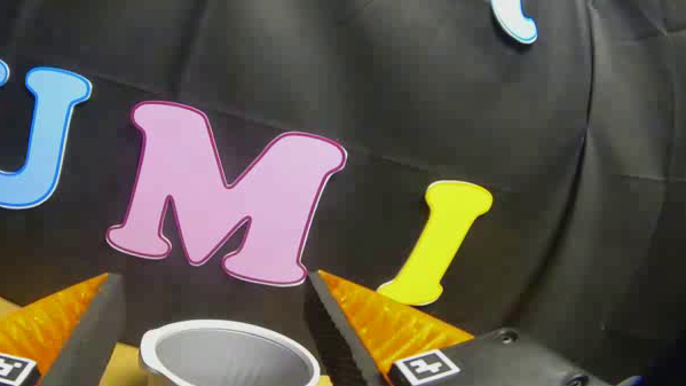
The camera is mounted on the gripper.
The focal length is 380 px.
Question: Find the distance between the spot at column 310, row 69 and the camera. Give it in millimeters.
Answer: 541 millimeters.

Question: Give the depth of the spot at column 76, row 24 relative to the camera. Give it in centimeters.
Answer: 41.8 centimeters.

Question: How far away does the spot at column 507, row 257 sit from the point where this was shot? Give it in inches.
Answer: 29.9 inches.

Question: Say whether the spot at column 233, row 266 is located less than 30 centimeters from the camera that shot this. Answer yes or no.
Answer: No.

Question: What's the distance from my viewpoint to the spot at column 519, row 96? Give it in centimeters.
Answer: 68.0 centimeters.

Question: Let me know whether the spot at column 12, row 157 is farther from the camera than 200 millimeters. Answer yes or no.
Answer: Yes.

